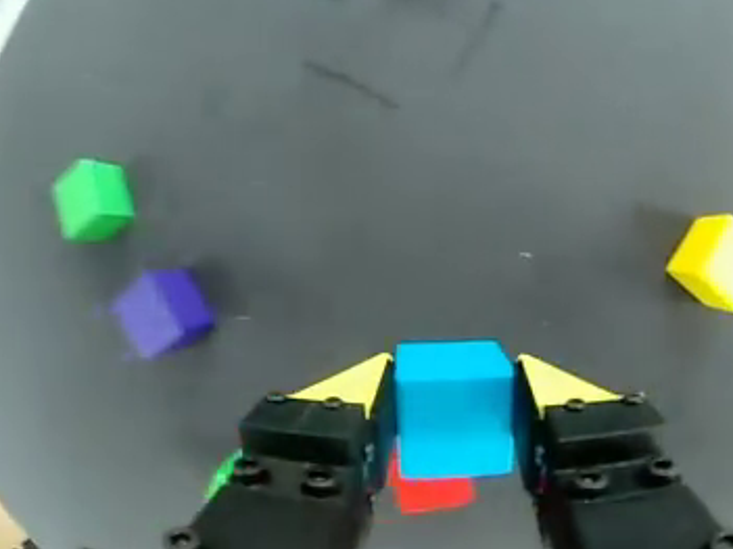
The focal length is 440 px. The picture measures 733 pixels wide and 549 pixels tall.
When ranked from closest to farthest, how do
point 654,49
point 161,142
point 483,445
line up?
point 483,445 → point 654,49 → point 161,142

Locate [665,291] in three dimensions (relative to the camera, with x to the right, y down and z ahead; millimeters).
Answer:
(132, 13, 166)

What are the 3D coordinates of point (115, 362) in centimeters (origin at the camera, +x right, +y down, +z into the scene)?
(-14.6, 5.6, 22.3)

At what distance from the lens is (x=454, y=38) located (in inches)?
6.78

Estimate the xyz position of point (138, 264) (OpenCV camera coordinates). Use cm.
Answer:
(-12.2, 0.0, 21.2)

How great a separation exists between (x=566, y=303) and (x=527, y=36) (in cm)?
12.2

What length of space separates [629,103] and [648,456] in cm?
16.3

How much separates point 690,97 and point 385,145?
0.149 m

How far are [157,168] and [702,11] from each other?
29.7cm

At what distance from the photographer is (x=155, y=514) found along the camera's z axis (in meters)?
0.231

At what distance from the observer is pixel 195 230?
0.668ft

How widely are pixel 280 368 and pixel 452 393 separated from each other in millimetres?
115

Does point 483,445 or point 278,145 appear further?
point 278,145

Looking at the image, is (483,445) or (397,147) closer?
(483,445)

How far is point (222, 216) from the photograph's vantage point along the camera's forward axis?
7.88 inches

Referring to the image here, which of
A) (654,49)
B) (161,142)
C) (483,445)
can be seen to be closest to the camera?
(483,445)

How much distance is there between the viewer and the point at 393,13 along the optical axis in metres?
0.176

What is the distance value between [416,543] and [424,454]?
0.432 feet

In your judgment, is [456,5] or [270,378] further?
[270,378]

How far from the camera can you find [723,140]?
0.497 feet

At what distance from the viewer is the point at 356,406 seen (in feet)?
0.279

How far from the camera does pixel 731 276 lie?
131mm

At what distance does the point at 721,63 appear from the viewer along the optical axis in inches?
5.76
